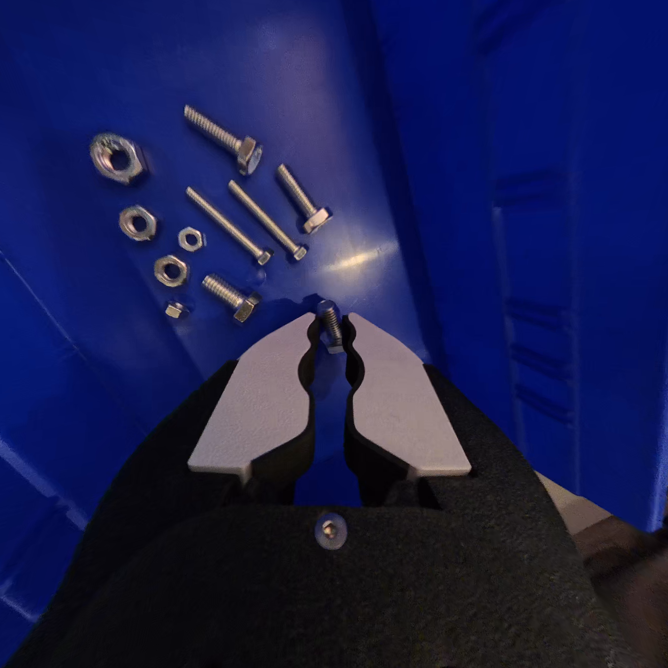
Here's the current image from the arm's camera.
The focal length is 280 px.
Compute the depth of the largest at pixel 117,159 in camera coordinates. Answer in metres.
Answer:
The largest at pixel 117,159 appears at a camera distance of 0.115 m.
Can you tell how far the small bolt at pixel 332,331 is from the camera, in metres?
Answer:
The small bolt at pixel 332,331 is at a depth of 0.138 m.
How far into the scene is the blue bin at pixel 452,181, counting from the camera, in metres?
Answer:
The camera is separated from the blue bin at pixel 452,181 by 0.119 m.
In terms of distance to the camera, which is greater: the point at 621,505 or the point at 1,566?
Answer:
Depth comparison of the point at 621,505 and the point at 1,566: the farther is the point at 621,505.
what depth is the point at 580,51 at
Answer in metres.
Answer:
The camera's distance to the point at 580,51 comes out to 0.068 m.
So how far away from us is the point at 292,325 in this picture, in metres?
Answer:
The estimated depth of the point at 292,325 from the camera is 0.116 m.
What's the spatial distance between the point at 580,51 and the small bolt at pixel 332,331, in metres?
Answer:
From the point at 580,51 to the small bolt at pixel 332,331 it is 0.115 m.
